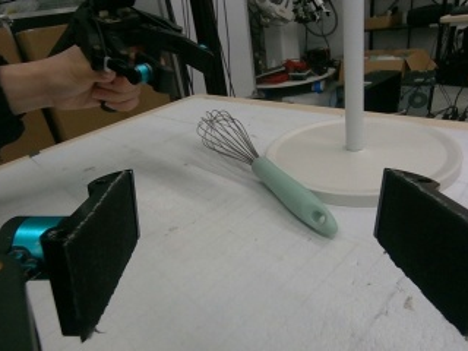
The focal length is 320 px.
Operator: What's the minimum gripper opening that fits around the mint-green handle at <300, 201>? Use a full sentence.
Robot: The width of the mint-green handle at <300, 201> is 0.02 m.
